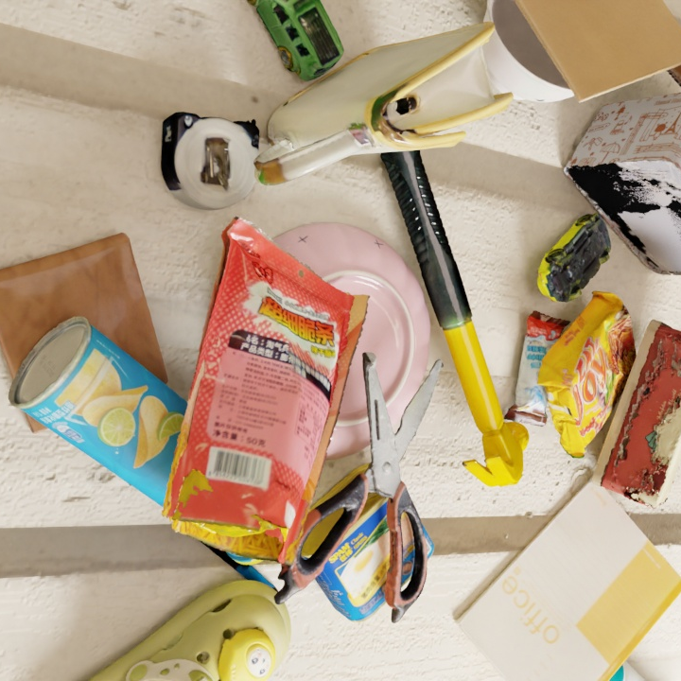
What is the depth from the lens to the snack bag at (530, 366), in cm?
80.2
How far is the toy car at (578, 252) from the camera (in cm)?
80.4
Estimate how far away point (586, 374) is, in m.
0.78
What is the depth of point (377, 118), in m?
0.56
